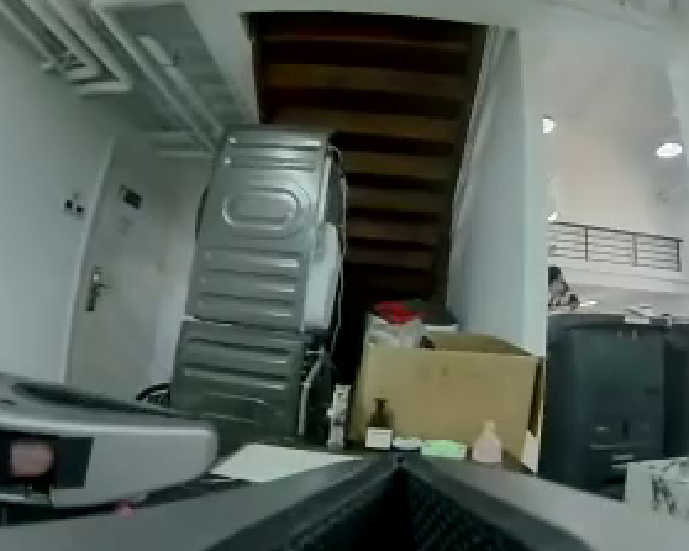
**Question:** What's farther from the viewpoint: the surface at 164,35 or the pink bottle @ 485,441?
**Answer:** The surface at 164,35.

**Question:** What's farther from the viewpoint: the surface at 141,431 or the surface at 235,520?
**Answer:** The surface at 141,431.

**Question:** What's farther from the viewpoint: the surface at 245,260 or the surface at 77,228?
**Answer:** The surface at 77,228.

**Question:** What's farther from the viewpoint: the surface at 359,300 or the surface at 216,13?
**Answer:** The surface at 359,300.

